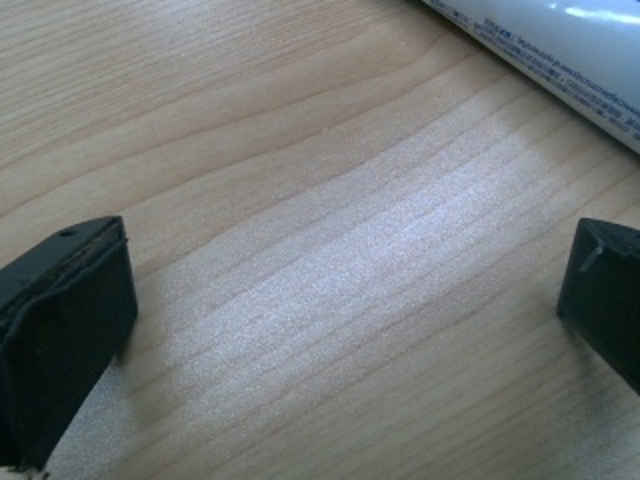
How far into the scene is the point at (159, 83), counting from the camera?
About 12.2 centimetres from the camera.
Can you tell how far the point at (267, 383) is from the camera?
Somewhere near 9.3 centimetres.
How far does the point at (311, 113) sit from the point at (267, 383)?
Around 7.1 centimetres, point to point.
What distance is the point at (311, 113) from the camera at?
It's 11.9 centimetres away.
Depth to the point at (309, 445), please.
It's about 8.9 centimetres away.
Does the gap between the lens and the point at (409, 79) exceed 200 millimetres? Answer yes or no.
No
